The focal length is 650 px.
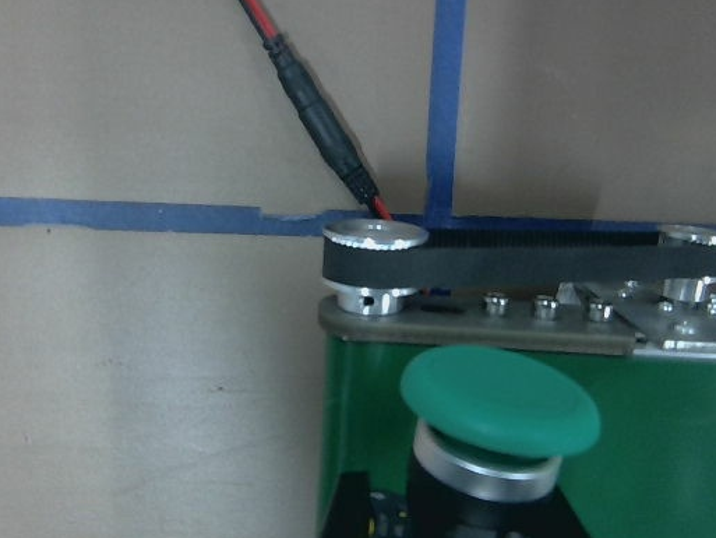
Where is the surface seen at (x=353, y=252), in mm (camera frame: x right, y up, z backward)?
(-1, 4, -159)

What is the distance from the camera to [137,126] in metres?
0.222

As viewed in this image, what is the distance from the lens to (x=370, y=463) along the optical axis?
0.174m

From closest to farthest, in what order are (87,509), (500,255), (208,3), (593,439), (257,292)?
1. (593,439)
2. (500,255)
3. (208,3)
4. (257,292)
5. (87,509)

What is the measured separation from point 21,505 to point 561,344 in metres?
0.219

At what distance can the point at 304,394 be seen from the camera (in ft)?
0.812

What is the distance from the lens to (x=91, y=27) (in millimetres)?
213

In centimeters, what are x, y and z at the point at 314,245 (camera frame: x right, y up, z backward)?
(-1.5, 0.8, -23.2)

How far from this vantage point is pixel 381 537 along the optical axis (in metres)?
0.133

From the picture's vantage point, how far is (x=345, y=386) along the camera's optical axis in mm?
169

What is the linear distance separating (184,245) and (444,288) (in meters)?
0.108

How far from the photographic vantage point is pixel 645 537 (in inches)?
7.15

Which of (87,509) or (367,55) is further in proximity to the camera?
(87,509)

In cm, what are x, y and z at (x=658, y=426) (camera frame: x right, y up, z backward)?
(8.2, -4.3, -17.3)

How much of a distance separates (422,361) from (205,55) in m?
0.131

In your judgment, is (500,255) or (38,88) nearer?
(500,255)

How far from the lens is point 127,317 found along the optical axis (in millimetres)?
239

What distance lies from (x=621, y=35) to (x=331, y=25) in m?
0.097

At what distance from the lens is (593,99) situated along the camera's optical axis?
0.219m

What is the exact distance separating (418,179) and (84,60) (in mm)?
116

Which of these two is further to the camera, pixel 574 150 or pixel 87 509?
pixel 87 509

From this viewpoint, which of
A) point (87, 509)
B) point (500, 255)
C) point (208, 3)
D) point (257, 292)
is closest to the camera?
point (500, 255)
